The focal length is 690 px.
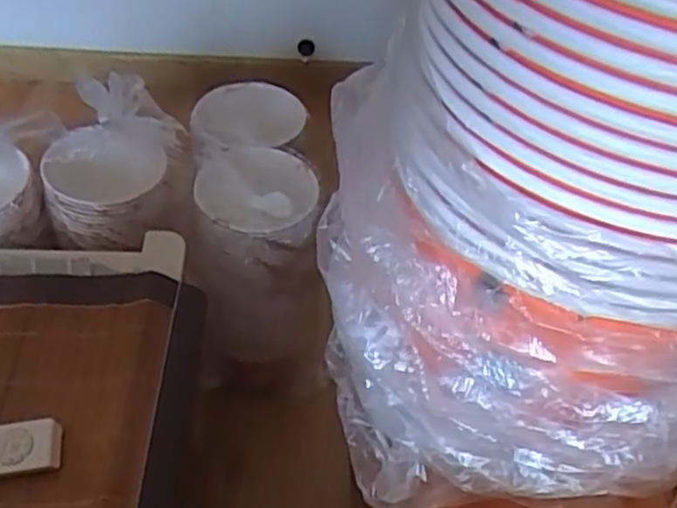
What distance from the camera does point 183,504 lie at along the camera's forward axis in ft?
3.432

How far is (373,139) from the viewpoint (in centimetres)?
28.8

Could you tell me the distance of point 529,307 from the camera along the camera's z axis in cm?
23.1

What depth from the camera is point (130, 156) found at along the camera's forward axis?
0.961 m

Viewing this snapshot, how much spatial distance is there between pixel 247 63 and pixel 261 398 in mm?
708

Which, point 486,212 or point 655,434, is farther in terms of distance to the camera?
point 655,434

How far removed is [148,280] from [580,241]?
671 mm

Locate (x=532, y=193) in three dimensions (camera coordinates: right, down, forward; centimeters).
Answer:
(5.9, -1.8, 20.9)

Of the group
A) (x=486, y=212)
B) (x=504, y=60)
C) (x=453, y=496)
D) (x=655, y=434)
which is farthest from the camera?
(x=453, y=496)

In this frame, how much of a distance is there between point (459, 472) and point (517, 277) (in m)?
0.104

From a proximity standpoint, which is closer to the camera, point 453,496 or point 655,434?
point 655,434

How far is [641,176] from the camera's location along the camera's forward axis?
7.42 inches

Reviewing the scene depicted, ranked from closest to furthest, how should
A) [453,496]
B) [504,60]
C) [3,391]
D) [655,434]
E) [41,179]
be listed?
[504,60] → [655,434] → [453,496] → [3,391] → [41,179]

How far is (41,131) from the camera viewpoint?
97.9 cm

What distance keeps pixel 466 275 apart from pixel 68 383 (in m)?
0.582

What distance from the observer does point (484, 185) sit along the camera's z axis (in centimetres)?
22.1

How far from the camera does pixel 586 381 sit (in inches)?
9.69

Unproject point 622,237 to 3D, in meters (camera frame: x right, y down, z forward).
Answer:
(0.083, -0.005, 0.204)

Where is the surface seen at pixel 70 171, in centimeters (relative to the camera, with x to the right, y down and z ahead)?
(-35.5, -11.0, 91.7)

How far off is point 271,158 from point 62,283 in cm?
32.3

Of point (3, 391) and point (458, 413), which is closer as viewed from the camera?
point (458, 413)

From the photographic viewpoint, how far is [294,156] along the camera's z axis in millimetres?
964

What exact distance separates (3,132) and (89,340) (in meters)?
0.409
